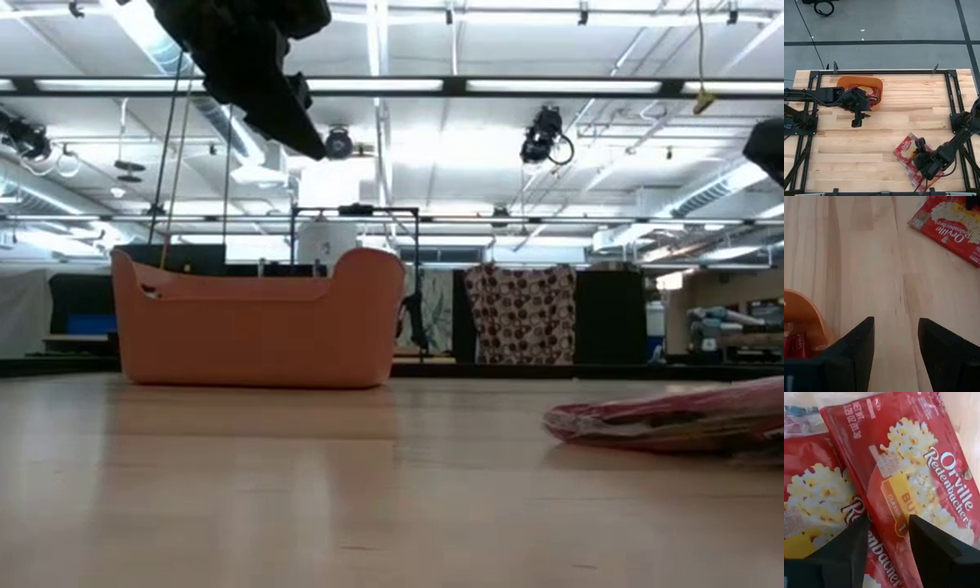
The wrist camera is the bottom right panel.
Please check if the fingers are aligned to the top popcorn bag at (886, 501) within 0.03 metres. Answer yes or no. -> yes
